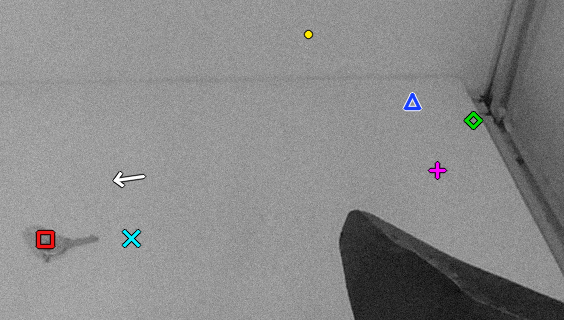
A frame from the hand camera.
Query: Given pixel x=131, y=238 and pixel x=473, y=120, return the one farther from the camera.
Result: pixel x=473, y=120
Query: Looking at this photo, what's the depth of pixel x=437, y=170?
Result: 64 cm
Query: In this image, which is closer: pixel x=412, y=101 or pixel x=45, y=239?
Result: pixel x=45, y=239
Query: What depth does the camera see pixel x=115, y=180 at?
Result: 61 cm
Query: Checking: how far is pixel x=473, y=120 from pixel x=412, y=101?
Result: 7 cm
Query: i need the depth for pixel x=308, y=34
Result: 74 cm
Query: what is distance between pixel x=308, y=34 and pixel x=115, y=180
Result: 30 cm
